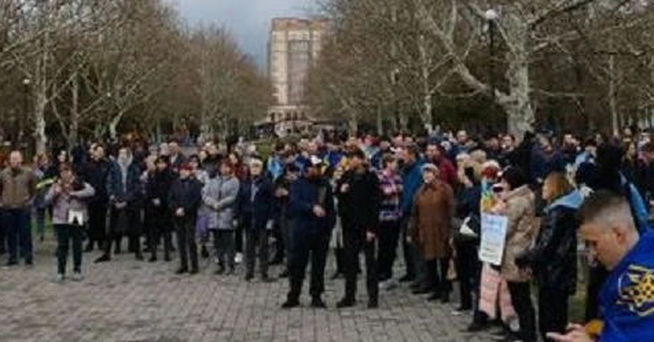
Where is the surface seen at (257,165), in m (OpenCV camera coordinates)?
(-1.09, -0.09, 16.17)

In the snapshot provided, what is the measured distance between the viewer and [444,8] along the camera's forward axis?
3534cm

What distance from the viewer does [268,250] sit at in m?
16.2

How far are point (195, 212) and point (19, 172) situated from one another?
3339 mm

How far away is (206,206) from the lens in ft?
52.0

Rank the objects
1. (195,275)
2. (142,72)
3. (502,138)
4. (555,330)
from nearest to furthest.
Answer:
(555,330)
(195,275)
(502,138)
(142,72)

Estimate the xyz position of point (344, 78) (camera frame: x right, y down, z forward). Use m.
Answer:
(1.05, -5.61, 61.50)

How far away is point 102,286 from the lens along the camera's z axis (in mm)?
15232

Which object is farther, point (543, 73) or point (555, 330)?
point (543, 73)

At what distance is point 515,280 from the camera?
914cm

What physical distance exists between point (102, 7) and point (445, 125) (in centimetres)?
2337

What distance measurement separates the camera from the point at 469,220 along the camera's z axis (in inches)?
450

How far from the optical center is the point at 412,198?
1364 cm

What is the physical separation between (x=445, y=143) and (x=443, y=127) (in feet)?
123

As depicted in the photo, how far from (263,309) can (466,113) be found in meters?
44.2

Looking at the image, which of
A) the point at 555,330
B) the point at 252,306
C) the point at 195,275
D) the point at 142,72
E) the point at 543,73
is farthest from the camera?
the point at 142,72

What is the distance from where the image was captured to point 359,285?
14576 mm

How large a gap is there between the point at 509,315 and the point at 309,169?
3621 millimetres

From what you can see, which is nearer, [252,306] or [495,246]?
[495,246]

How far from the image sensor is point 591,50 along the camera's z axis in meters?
9.81

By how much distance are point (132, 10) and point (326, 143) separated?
25990 millimetres

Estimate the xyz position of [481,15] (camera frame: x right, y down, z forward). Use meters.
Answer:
(3.57, -3.59, 23.05)

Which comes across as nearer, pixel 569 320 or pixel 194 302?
pixel 569 320
